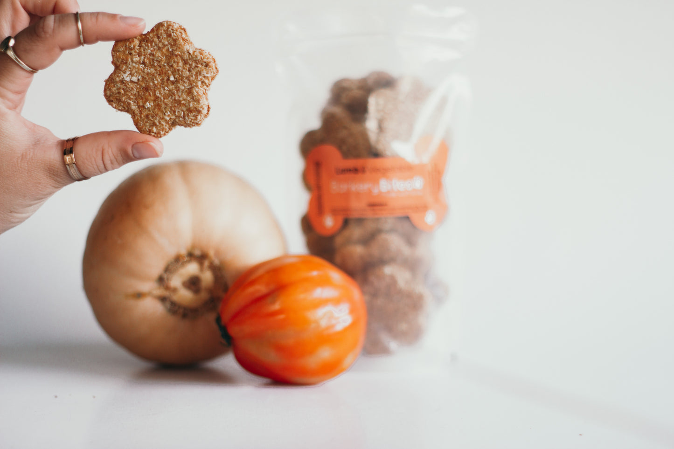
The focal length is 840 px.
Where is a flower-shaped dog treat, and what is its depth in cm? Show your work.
Location: (161, 80)
Edges: (131, 38), (192, 126)
Span in pixels = √((192 - 131)² + (126 - 38)²) = 107 px
Physical span ≈ 5.1 cm
Distance = focal length × physical span / span in pixels = 840 × 5.1 / 107 = 40.0 cm
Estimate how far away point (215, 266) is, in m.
0.451
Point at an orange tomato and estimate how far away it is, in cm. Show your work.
Location: (294, 320)
Edges: (219, 313), (365, 325)
Span in pixels = √((365 - 219)² + (325 - 313)²) = 146 px
Physical span ≈ 7.3 cm
Distance = focal length × physical span / span in pixels = 840 × 7.3 / 146 = 42.0 cm
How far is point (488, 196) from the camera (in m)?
0.616
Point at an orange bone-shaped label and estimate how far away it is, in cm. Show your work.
Location: (374, 189)
Edges: (310, 189), (441, 187)
Span in pixels = √((441 - 310)² + (189 - 187)²) = 131 px
Physical span ≈ 7.5 cm
Distance = focal length × physical span / span in pixels = 840 × 7.5 / 131 = 48.1 cm
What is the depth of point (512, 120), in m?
0.606
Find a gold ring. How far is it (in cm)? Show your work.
Location: (71, 160)
Edges: (67, 140), (76, 180)
Span in pixels = √((76 - 67)² + (180 - 140)²) = 41 px
Physical span ≈ 2.0 cm
Distance = focal length × physical span / span in pixels = 840 × 2.0 / 41 = 41.0 cm
